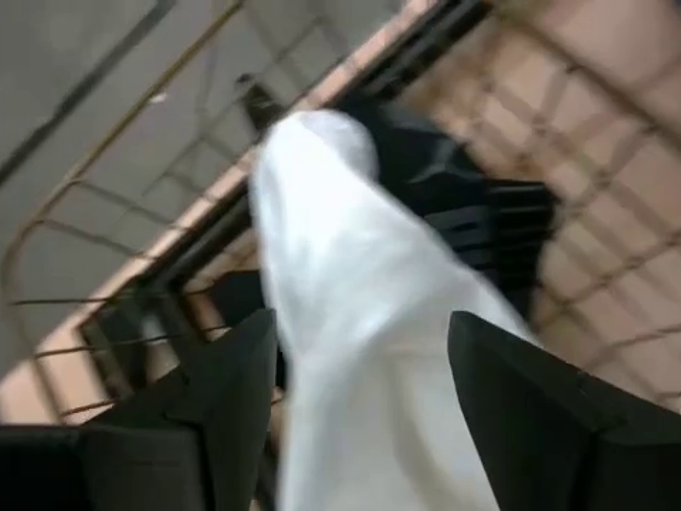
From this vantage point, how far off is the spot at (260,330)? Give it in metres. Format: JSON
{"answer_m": 0.091}
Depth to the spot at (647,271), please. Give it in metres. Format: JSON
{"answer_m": 0.231}
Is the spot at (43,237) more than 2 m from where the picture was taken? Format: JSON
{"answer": false}
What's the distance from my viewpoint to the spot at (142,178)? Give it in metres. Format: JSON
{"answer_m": 1.440}
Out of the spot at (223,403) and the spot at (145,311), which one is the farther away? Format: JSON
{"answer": "spot at (145,311)"}
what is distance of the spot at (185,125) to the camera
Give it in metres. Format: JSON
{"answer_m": 1.423}
